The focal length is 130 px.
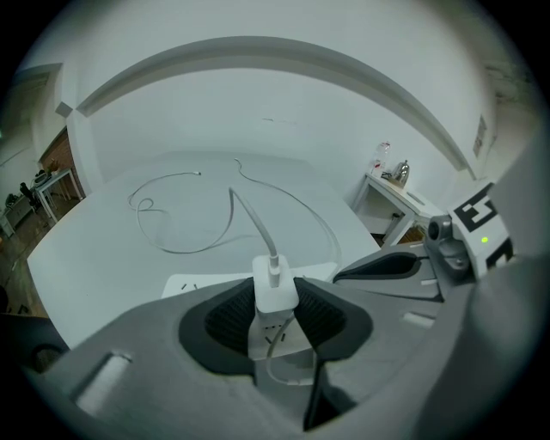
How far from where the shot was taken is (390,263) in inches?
4.11

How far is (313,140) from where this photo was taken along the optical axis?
2.695 ft

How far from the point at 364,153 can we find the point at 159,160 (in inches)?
56.30

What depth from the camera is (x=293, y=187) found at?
42.6 cm

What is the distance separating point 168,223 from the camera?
216 millimetres

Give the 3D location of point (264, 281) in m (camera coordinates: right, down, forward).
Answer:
(-0.008, 0.049, 0.094)

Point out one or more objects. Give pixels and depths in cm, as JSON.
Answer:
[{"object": "white charger", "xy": [275, 291], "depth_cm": 9.0}]

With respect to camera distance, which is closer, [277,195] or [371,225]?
[277,195]

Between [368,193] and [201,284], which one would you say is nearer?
[201,284]

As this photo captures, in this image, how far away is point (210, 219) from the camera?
24.5 cm

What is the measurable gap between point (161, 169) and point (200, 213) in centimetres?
44.7

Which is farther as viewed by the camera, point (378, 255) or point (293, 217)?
point (293, 217)

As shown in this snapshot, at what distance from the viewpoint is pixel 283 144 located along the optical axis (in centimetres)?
84.8

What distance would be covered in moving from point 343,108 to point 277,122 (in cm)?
48.0

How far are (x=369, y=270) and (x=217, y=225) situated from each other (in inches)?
9.66

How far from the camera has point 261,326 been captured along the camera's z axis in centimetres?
9.6

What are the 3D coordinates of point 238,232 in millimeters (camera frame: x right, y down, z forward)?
(-65, 26, 229)

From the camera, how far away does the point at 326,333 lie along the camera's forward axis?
5.7 centimetres
